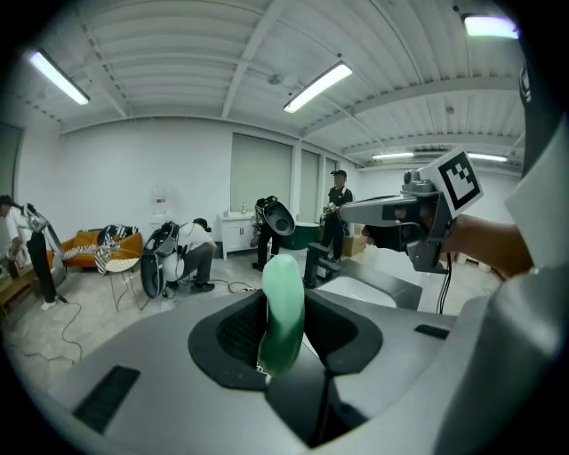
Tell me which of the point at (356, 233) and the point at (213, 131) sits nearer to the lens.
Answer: The point at (213, 131) is nearer.
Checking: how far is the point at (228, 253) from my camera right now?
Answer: About 8.3 feet from the camera.
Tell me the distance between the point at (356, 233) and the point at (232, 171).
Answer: I get 9.8 feet.
